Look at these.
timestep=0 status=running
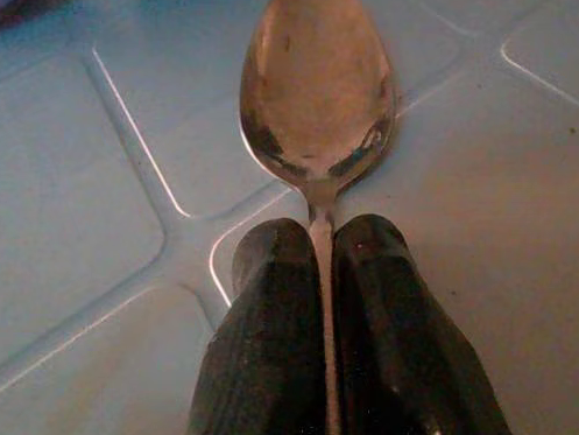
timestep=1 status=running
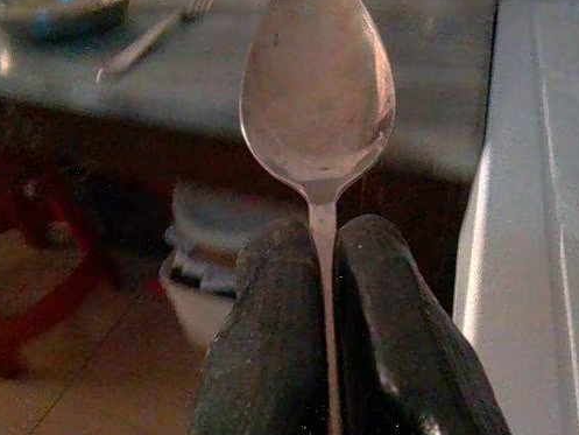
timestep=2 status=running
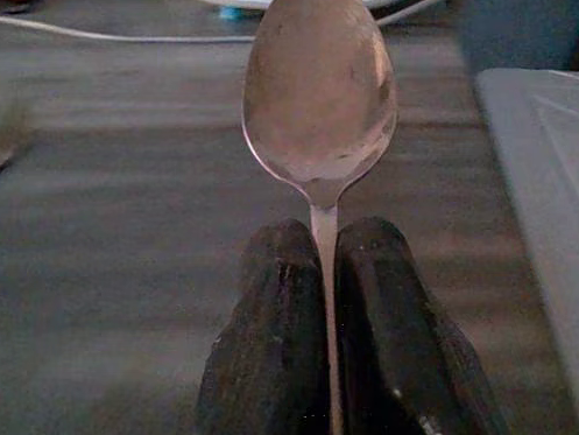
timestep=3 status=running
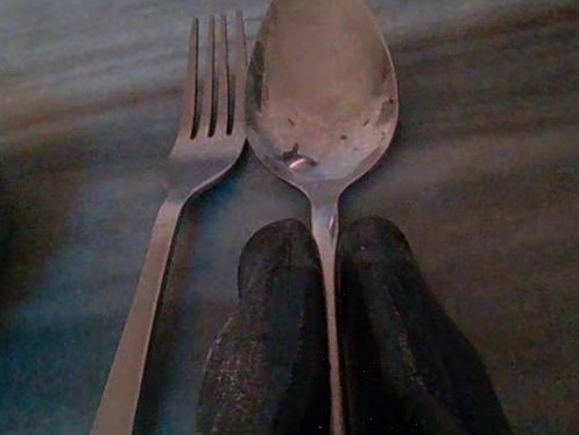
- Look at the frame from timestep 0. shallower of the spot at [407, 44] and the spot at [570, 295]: the spot at [570, 295]
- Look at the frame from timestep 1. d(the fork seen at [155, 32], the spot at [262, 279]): 45.6 cm
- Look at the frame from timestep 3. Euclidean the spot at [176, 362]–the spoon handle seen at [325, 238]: 4.3 cm
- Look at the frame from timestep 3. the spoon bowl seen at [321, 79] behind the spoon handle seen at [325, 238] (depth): 2.4 cm
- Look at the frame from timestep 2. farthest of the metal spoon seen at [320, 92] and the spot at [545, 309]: the spot at [545, 309]
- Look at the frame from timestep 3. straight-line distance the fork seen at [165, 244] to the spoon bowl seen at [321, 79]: 6.2 cm
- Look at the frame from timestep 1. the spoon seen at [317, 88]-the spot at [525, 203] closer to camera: the spoon seen at [317, 88]
